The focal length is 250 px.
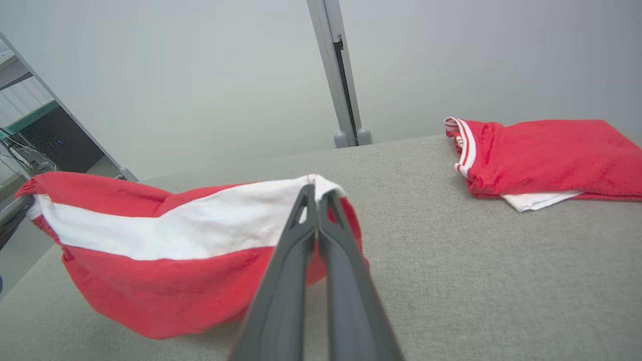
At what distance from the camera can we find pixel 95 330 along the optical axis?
0.968 feet

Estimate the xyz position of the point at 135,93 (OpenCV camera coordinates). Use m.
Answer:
(-0.600, -0.276, 0.794)

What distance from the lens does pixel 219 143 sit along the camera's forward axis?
867 millimetres

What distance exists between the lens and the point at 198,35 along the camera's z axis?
636 mm

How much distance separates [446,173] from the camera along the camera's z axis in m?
0.339

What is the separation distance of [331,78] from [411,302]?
57.5cm

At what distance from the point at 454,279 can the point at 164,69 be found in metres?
0.870

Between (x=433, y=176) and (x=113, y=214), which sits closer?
(x=113, y=214)

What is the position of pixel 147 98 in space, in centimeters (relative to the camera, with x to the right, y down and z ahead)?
(-56.1, -26.1, 79.5)

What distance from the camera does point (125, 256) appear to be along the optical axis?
16.3 cm

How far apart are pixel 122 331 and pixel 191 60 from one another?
2.179 feet

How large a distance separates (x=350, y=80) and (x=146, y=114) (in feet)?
2.316

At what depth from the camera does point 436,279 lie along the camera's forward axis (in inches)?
9.22

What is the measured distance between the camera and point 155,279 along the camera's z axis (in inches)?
6.03

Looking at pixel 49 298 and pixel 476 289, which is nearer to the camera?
pixel 476 289

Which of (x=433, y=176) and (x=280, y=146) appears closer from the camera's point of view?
(x=433, y=176)

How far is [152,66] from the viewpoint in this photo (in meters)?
0.717
